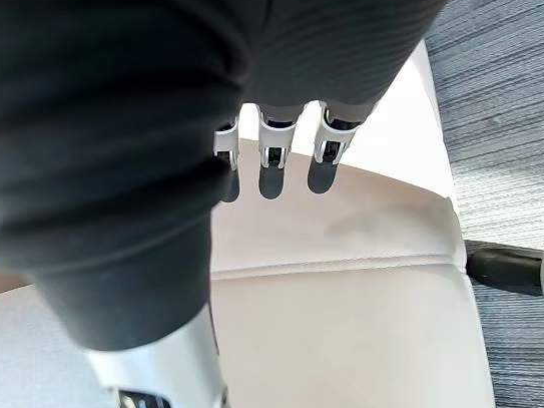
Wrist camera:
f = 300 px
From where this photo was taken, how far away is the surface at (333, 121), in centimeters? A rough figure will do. around 14 cm
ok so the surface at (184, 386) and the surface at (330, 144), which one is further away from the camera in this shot the surface at (330, 144)
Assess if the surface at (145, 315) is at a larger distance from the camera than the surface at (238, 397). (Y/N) N
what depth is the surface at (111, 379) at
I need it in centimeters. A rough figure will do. around 6 cm
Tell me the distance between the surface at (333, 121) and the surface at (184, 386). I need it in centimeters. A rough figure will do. around 12 cm
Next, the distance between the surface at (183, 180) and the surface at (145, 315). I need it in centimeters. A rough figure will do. around 3 cm
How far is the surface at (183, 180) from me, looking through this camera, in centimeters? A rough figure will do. around 6 cm
